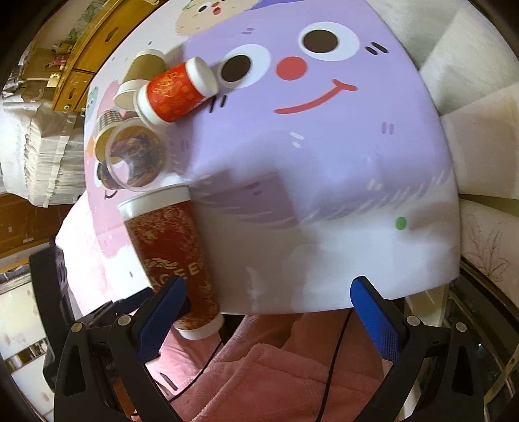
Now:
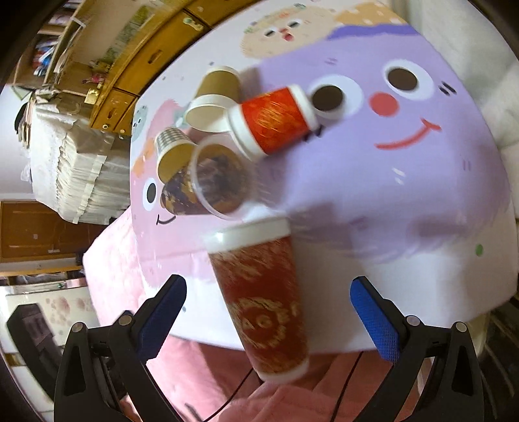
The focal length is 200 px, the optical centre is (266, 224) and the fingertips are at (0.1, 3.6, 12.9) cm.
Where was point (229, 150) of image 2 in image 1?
[146, 128]
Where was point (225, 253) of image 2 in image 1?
[130, 221]
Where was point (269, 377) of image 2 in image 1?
[187, 334]
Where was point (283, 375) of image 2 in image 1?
[197, 332]
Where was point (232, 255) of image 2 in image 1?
[134, 222]
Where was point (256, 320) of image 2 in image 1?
[159, 279]
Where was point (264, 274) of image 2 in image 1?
[158, 237]
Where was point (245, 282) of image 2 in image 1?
[146, 245]
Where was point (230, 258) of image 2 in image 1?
[134, 225]
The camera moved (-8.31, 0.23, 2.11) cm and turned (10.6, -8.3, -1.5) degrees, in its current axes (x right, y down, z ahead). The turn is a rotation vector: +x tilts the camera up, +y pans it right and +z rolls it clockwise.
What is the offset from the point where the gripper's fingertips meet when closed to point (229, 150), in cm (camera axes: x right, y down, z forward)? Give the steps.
In image 1: (146, 128)
Lens distortion: too large to triangulate
Depth ≈ 23.8 cm
Right of the camera ≈ -4.7 cm
Down from the camera ≈ -9.3 cm
From the fingertips = (right, down, depth) − fingertips = (-4.7, -9.3, 23.8) − (0.1, 3.6, 12.9) = (-4.8, -12.9, 10.9) cm
Would the fingertips close on that exact spot? no
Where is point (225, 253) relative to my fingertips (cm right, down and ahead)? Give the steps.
In image 1: (130, 221)
Lens distortion: too large to triangulate
Depth ≈ 17.3 cm
Right of the camera ≈ -3.7 cm
Down from the camera ≈ 2.6 cm
From the fingertips = (right, down, depth) − fingertips = (-3.7, 2.6, 17.3) − (0.1, 3.6, 12.9) = (-3.8, -1.0, 4.4) cm
Would the fingertips close on that exact spot? no
